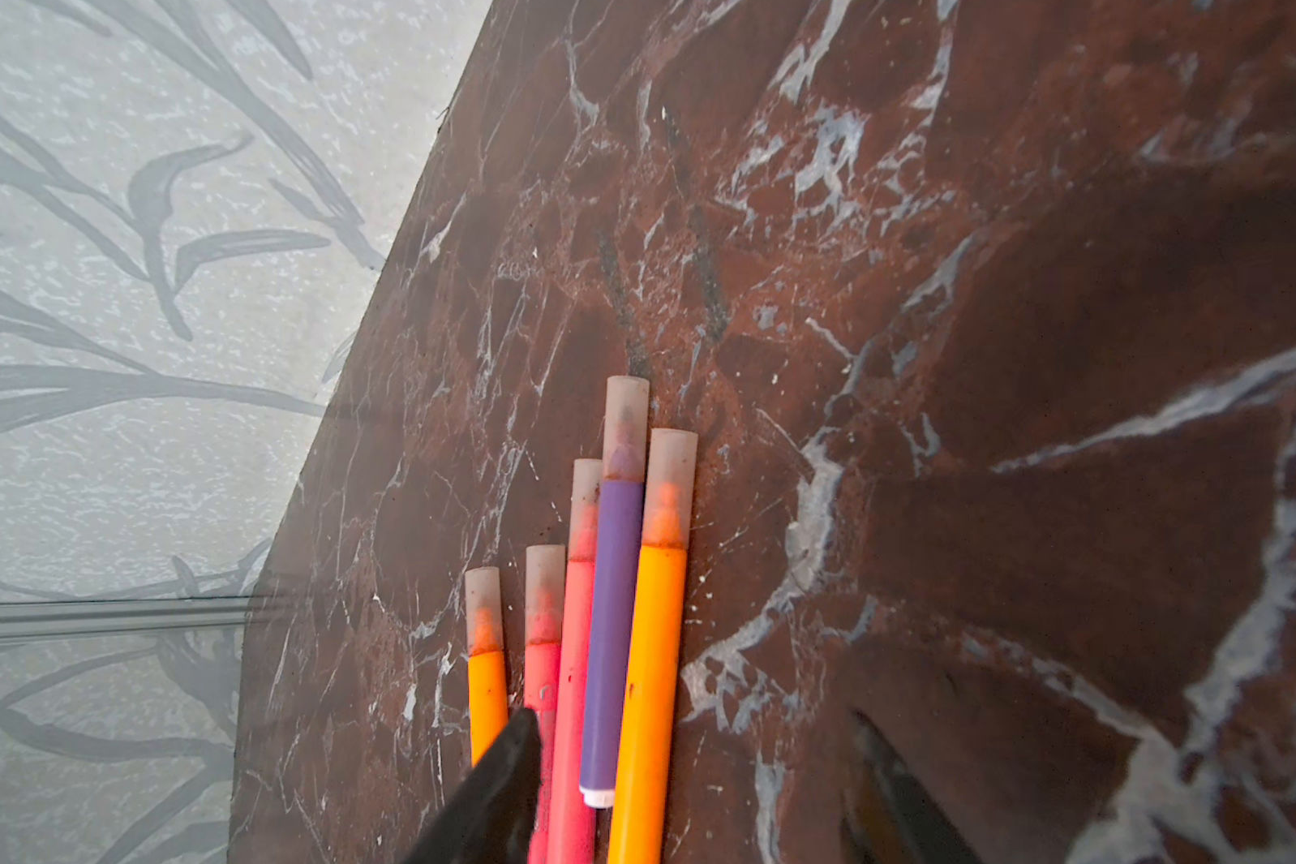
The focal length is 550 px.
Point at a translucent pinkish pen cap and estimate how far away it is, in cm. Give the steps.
Location: (628, 398)
Edge pixels: (622, 480), (628, 377)
Span in the image = √((628 − 622)² + (480 − 377)²) = 103 px
Real span ≈ 3.5 cm
Depth = focal length × real span ÷ span in the image = 550 × 3.5 ÷ 103 = 18.7 cm
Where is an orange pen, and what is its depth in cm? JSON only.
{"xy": [671, 466], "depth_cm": 17.8}
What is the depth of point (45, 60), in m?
0.376
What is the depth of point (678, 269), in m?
0.205
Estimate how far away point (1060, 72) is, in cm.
12.1
